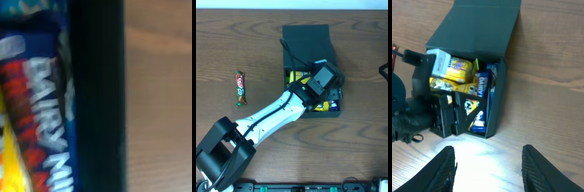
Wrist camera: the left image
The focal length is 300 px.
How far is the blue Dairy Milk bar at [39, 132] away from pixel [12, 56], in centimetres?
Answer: 3.7 centimetres
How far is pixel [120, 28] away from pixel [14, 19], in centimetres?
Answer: 5.3 centimetres
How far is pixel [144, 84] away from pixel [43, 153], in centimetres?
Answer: 12.7 centimetres
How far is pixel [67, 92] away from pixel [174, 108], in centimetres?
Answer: 13.5 centimetres
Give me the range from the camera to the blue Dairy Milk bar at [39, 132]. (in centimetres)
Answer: 13.8 centimetres
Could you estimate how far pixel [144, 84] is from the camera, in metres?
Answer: 0.243 metres
